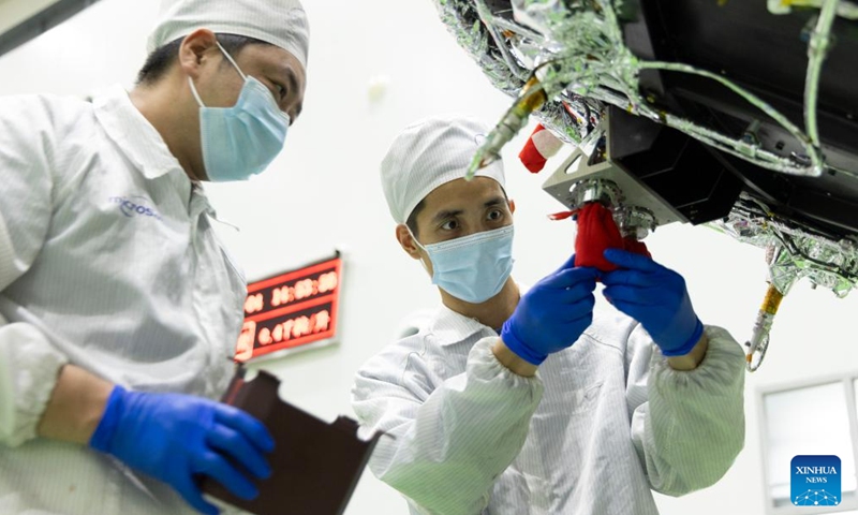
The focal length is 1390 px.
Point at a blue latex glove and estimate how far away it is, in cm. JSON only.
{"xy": [551, 313], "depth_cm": 193.6}
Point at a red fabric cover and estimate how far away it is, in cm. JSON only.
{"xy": [601, 238], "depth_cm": 192.1}
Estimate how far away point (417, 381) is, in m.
2.277
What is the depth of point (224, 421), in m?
1.806
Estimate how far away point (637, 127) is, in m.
1.825
